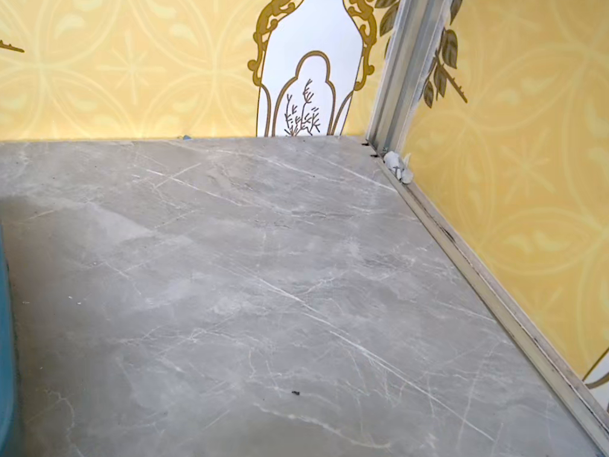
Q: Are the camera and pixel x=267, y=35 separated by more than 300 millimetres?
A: Yes
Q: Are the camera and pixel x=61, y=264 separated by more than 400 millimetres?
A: No
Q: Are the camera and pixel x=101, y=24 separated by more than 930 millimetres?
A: No
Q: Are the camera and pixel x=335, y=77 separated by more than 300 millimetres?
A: Yes
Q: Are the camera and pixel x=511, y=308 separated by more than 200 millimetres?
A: Yes
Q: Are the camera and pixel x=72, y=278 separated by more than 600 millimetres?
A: No
